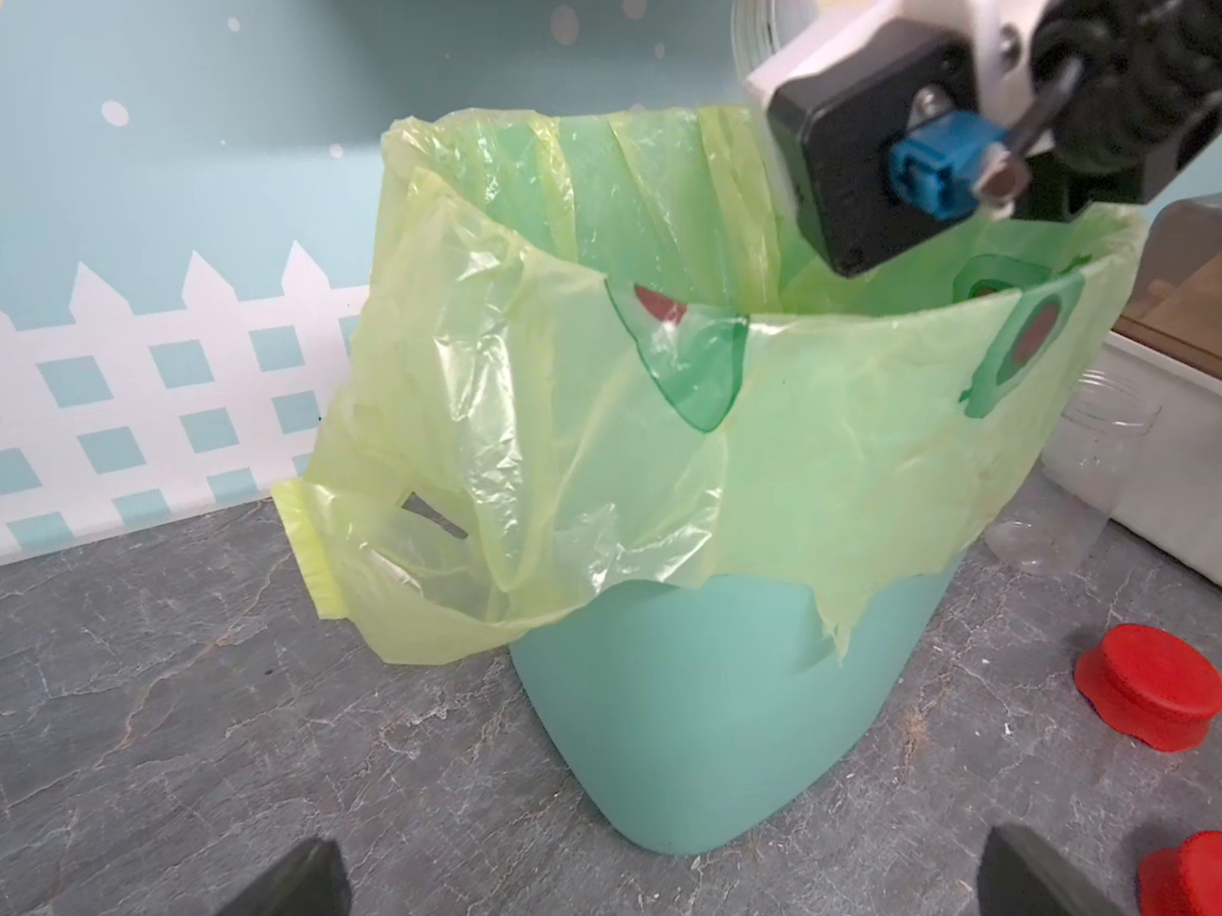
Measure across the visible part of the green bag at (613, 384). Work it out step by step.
Actual size: about 22.0 cm
Opposite edges: (344, 388), (1074, 379)
Apparent size = sqrt((1074 - 344)^2 + (388 - 379)^2) = 730 px
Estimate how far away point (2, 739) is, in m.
0.324
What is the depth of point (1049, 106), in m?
0.100
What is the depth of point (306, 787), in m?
0.317
